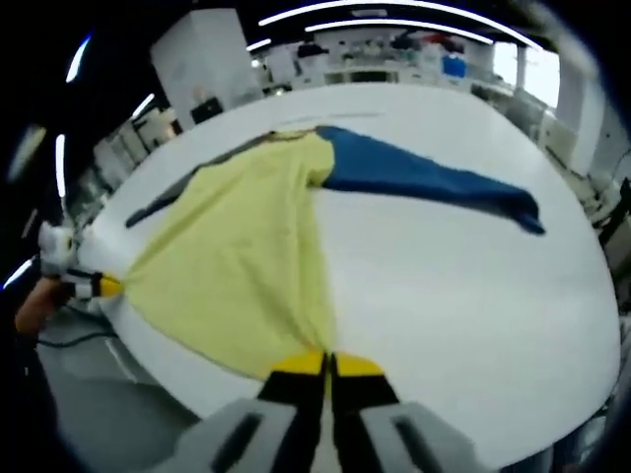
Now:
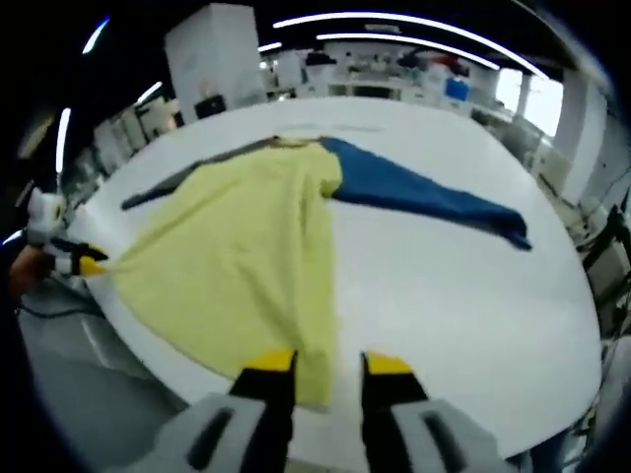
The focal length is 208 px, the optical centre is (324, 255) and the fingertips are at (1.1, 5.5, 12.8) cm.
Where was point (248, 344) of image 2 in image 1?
[254, 342]
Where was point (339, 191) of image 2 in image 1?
[332, 180]
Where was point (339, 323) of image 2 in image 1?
[336, 315]
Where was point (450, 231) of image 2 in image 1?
[453, 214]
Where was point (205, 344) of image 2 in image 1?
[215, 344]
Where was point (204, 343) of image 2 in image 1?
[214, 343]
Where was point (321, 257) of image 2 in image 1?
[318, 252]
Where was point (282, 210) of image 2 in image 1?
[280, 203]
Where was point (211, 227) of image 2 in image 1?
[214, 228]
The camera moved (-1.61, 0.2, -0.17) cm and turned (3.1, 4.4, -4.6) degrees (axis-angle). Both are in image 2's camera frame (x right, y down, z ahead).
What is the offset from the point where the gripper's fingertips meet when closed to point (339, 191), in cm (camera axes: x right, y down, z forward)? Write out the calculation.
Same point in image 1: (332, 180)
Lens distortion: too large to triangulate
Estimated depth ≈ 24.8 cm
Right of the camera ≈ 1.8 cm
Down from the camera ≈ -7.9 cm
From the fingertips = (right, down, depth) - fingertips = (1.8, -7.9, 24.8) - (1.1, 5.5, 12.8) = (0.7, -13.4, 12.0) cm
Between the fingers? no
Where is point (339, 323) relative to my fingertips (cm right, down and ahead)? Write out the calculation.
Same point in image 1: (336, 315)
Lens distortion: small
Without the rotation = (336, 315) rotated by (-3.1, -4.4, 4.6) degrees = (315, 327)
Disparity in x = 315 - 339 = -24 px
Pixels from centre = 315 - 324 = -9 px
Depth = (focal length · move right - pixels from centre · move ahead) / disparity = (208 · (-1.61) - (-9) · (-0.17)) / (-24) = (-334.88 - 1.53) / (-24) = -336.41 / (-24) = 14.0 cm
Right of the camera ≈ 1.1 cm
Down from the camera ≈ 4.8 cm
From the fingertips = (right, down, depth) - fingertips = (1.1, 4.8, 14.0) - (1.1, 5.5, 12.8) = (0.0, -0.7, 1.2) cm
Between the fingers? maybe
